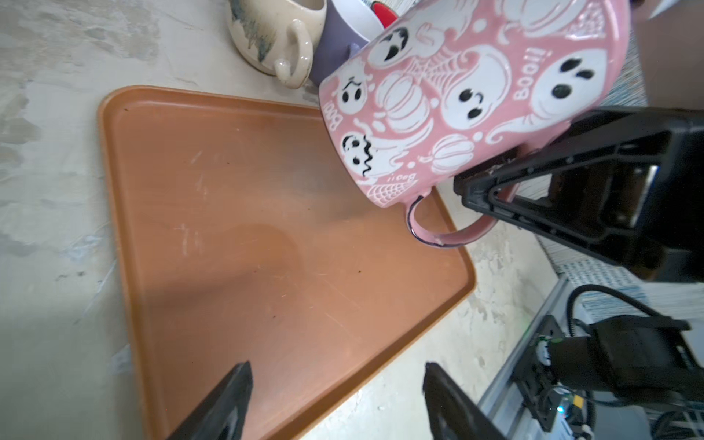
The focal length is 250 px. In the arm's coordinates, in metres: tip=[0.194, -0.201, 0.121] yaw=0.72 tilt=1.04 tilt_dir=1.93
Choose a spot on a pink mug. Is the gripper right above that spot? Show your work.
Pink mug: pixel (475, 80)
Going straight down, the gripper lands at: (256, 352)
Offset right in the picture ≈ 0.029 m
Offset up in the picture ≈ 0.094 m
Picture right, in the arm's axes = (cos(yaw), sin(yaw)) = (cos(0.72), sin(0.72)) = (0.752, 0.659)
Picture up, in the arm's axes = (-sin(yaw), cos(yaw)) = (-0.659, 0.752)
Move = offset right * picture right + offset up * picture up = 0.029 * (0.752, 0.659) + 0.094 * (-0.659, 0.752) = (-0.040, 0.090) m
Goal = tip + move = (0.194, -0.201) + (-0.040, 0.090) = (0.154, -0.111) m
Distance to move = sqrt((-0.040)^2 + 0.090^2) = 0.098 m
Lined up (within 0.02 m)? 0.098 >= 0.02, so no
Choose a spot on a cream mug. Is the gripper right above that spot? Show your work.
Cream mug: pixel (275, 28)
Going straight down, the gripper lands at: (256, 352)
Offset right in the picture ≈ -0.033 m (measured parallel to the ground, though from here the point appears right of the landing spot)
Offset up in the picture ≈ 0.264 m
Picture right, in the arm's axes = (cos(yaw), sin(yaw)) = (cos(0.72), sin(0.72)) = (0.752, 0.659)
Picture up, in the arm's axes = (-sin(yaw), cos(yaw)) = (-0.659, 0.752)
Move = offset right * picture right + offset up * picture up = -0.033 * (0.752, 0.659) + 0.264 * (-0.659, 0.752) = (-0.199, 0.177) m
Goal = tip + move = (0.194, -0.201) + (-0.199, 0.177) = (-0.005, -0.024) m
Distance to move = sqrt((-0.199)^2 + 0.177^2) = 0.266 m
Lined up (within 0.02 m)? 0.266 >= 0.02, so no
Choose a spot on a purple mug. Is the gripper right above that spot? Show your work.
Purple mug: pixel (355, 34)
Going straight down, the gripper lands at: (256, 352)
Offset right in the picture ≈ 0.053 m
Offset up in the picture ≈ 0.307 m
Picture right, in the arm's axes = (cos(yaw), sin(yaw)) = (cos(0.72), sin(0.72)) = (0.752, 0.659)
Picture up, in the arm's axes = (-sin(yaw), cos(yaw)) = (-0.659, 0.752)
Move = offset right * picture right + offset up * picture up = 0.053 * (0.752, 0.659) + 0.307 * (-0.659, 0.752) = (-0.162, 0.266) m
Goal = tip + move = (0.194, -0.201) + (-0.162, 0.266) = (0.032, 0.065) m
Distance to move = sqrt((-0.162)^2 + 0.266^2) = 0.311 m
Lined up (within 0.02 m)? 0.311 >= 0.02, so no
